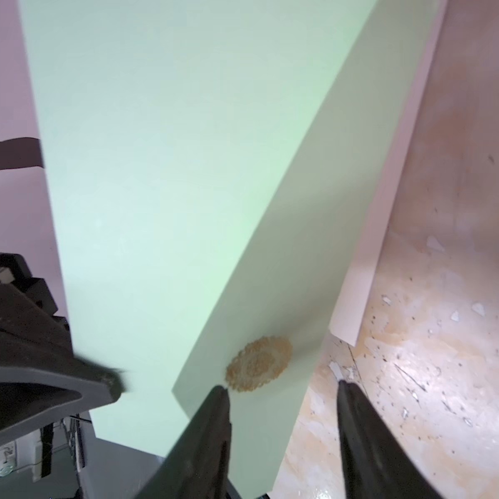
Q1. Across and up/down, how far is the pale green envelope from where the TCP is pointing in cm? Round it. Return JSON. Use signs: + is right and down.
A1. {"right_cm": -2, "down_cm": -8}

